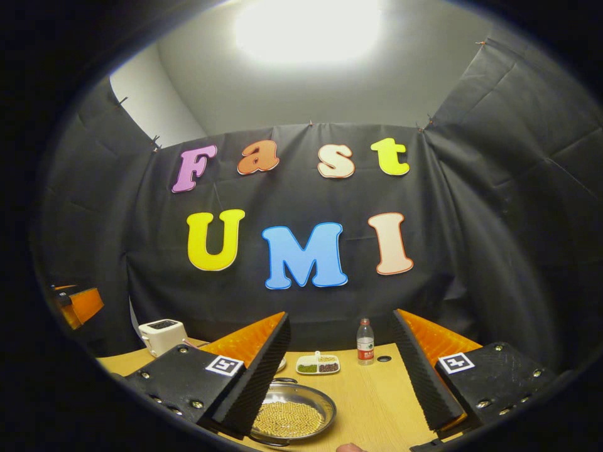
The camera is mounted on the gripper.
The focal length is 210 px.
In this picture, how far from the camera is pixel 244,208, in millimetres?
It's about 953 millimetres away.
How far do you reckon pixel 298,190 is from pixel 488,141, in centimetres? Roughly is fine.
roughly 89 centimetres
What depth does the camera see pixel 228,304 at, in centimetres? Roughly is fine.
About 82 centimetres.
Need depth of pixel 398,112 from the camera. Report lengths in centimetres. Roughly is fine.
Maybe 206 centimetres.
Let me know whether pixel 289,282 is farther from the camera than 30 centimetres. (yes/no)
Yes.
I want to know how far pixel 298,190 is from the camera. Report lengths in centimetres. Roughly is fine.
About 95 centimetres from the camera.
